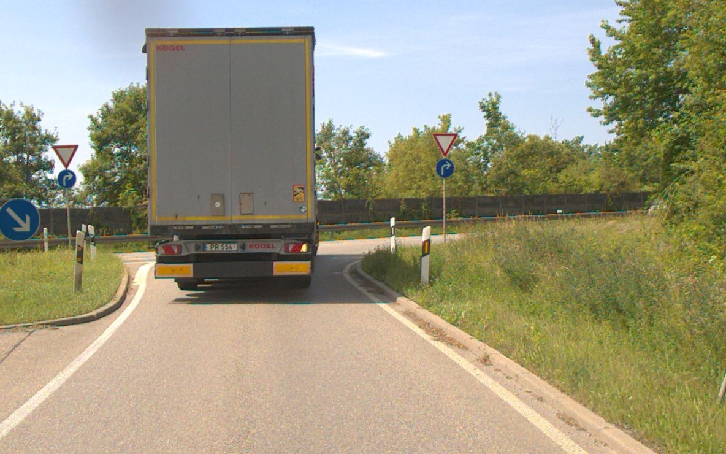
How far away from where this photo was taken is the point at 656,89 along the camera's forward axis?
104ft

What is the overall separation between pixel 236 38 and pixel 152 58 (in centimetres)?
128

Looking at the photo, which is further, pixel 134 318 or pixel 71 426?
pixel 134 318

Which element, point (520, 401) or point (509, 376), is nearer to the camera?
point (520, 401)

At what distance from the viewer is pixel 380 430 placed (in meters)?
6.41

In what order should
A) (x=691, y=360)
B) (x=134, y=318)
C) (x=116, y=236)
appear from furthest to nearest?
(x=116, y=236)
(x=134, y=318)
(x=691, y=360)

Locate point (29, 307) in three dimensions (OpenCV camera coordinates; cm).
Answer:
(-430, 99, 1260)

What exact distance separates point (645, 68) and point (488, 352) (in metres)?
24.1

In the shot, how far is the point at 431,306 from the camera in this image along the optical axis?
13.3 metres

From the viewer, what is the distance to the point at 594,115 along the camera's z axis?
32846 mm

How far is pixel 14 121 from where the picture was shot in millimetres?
54718

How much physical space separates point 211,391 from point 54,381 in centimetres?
148

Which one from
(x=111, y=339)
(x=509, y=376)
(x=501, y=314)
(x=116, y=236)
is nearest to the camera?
(x=509, y=376)

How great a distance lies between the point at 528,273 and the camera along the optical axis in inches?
638

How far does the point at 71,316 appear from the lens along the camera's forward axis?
40.7 feet

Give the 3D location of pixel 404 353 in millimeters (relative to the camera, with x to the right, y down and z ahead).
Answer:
(403, 1183, 9800)

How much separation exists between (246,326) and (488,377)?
14.0ft

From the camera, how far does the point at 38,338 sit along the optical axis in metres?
10.9

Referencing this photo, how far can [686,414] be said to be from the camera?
6.43 meters

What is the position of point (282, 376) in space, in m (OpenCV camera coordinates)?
(-0.68, 1.22, 8.48)

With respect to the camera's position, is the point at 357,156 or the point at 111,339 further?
the point at 357,156

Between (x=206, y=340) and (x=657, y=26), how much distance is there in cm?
2435

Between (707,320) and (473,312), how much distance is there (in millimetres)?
2723
